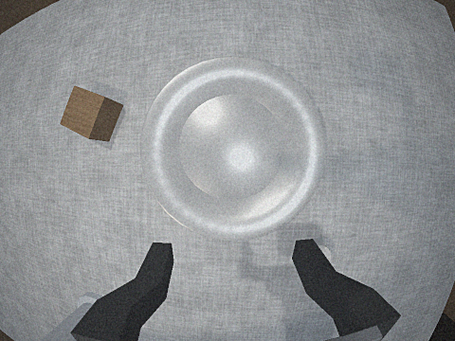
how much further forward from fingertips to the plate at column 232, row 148 8.1 inches.
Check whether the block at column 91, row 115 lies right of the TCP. No.
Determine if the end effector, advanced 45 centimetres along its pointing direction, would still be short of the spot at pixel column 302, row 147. No.
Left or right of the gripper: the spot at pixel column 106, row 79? Left.
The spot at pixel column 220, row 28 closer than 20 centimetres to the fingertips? No.
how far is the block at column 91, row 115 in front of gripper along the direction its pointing 7.7 inches.
